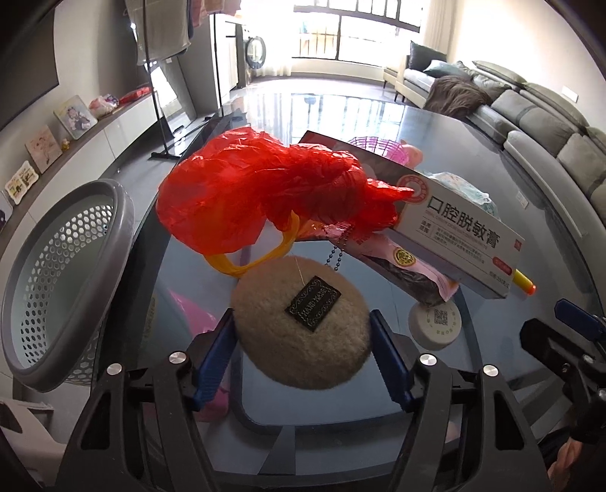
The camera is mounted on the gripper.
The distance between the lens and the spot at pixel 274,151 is 12.3 cm.
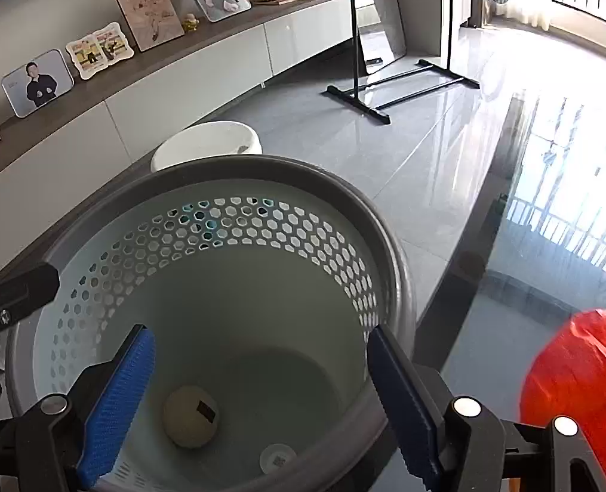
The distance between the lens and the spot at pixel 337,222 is 25.8 cm.
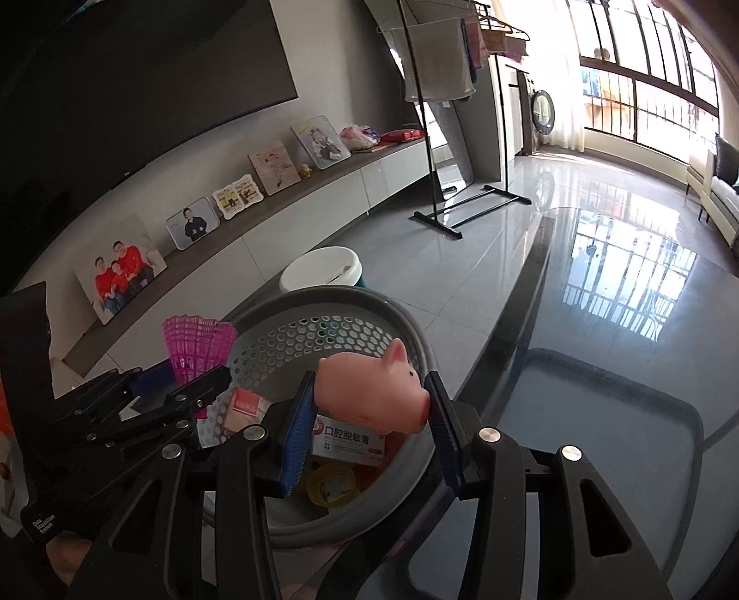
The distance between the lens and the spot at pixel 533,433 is 17.6 cm.
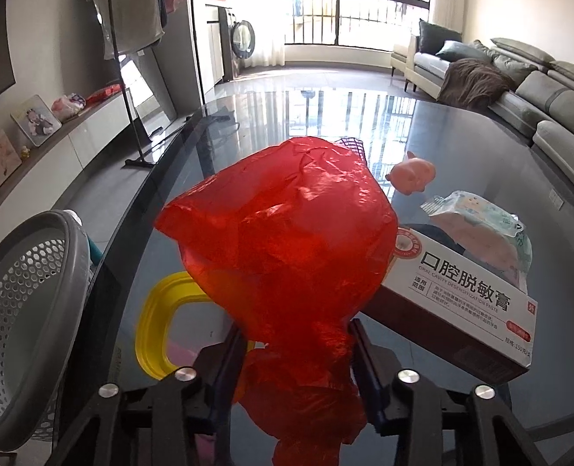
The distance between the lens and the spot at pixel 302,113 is 40.2 cm.
